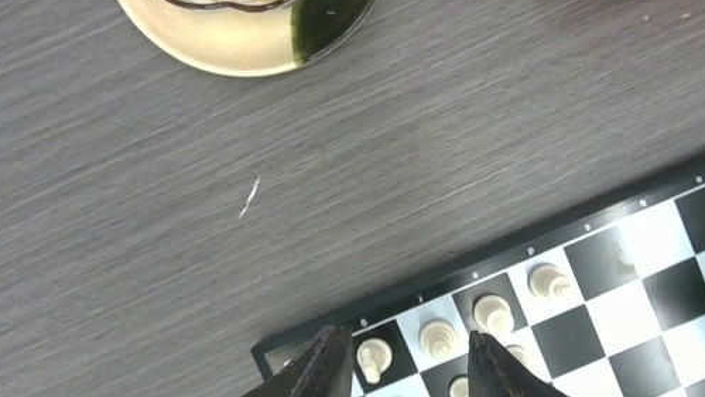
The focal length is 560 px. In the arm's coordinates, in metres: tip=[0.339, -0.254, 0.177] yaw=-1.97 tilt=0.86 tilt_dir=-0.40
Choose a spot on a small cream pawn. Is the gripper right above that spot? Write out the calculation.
Small cream pawn: at (493, 315)
Where the gripper would land: (413, 307)
Offset right in the image ≈ 0.041 m
Offset up in the image ≈ -0.004 m
Image right, in the arm's axes = (cos(yaw), sin(yaw)) = (cos(-1.97), sin(-1.97)) = (-0.389, -0.921)
Image up, in the arm's axes = (-sin(yaw), cos(yaw)) = (0.921, -0.389)
Move = offset right × image right + offset up × image up = 0.041 × (-0.389, -0.921) + (-0.004) × (0.921, -0.389) = (-0.020, -0.036) m
Target = tip + move = (0.339, -0.254) + (-0.020, -0.036) = (0.319, -0.290) m
Length of the move = √((-0.020)² + (-0.036)²) = 0.041 m
Lined up (within 0.02 m)? 0.041 ≥ 0.02, so no
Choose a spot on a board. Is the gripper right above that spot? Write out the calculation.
Board: at (678, 324)
Where the gripper would land: (413, 307)
Offset right in the image ≈ 0.140 m
Offset up in the image ≈ -0.009 m
Image right, in the arm's axes = (cos(yaw), sin(yaw)) = (cos(-1.97), sin(-1.97)) = (-0.389, -0.921)
Image up, in the arm's axes = (-sin(yaw), cos(yaw)) = (0.921, -0.389)
Move = offset right × image right + offset up × image up = 0.140 × (-0.389, -0.921) + (-0.009) × (0.921, -0.389) = (-0.063, -0.125) m
Target = tip + move = (0.339, -0.254) + (-0.063, -0.125) = (0.276, -0.379) m
Length of the move = √((-0.063)² + (-0.125)²) = 0.140 m
Lined up (within 0.02 m)? 0.140 ≥ 0.02, so no
